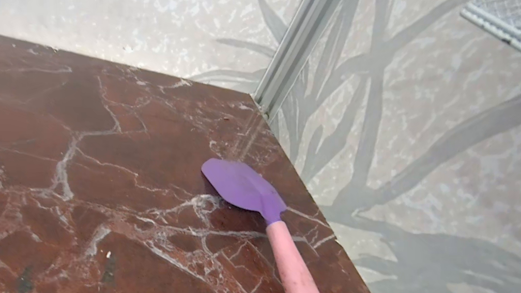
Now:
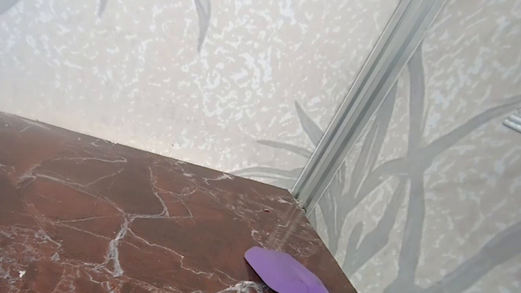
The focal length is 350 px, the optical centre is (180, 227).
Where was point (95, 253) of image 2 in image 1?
[41, 178]
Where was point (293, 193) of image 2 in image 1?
[256, 97]
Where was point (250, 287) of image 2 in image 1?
[206, 201]
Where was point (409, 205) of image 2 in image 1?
[367, 106]
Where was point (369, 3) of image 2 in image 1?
out of view
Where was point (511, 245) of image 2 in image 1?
[456, 143]
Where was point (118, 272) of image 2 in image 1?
[68, 195]
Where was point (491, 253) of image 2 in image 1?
[438, 152]
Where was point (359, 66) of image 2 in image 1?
out of view
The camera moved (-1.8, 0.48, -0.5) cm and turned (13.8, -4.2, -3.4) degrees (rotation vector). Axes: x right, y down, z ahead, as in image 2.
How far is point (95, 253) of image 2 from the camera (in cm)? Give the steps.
Match in image 1: (41, 178)
Lens distortion: small
Without the rotation = (41, 178) rotated by (-13.8, 4.2, 3.4) degrees = (71, 256)
Shift in x = 71 - 95 = -24 px
Pixels from centre = 71 - 180 = -109 px
Depth = (focal length * move right - pixels from centre * move ahead) / shift = (350 * (-1.8) - (-109) * (-0.5)) / (-24) = (-630 - 54.5) / (-24) = -684.5 / (-24) = 28.5 cm
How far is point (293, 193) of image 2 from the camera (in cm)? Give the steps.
Match in image 1: (256, 97)
Lens distortion: small, but non-square pixels can throw off triangulation
Estimated depth ~ 58.2 cm
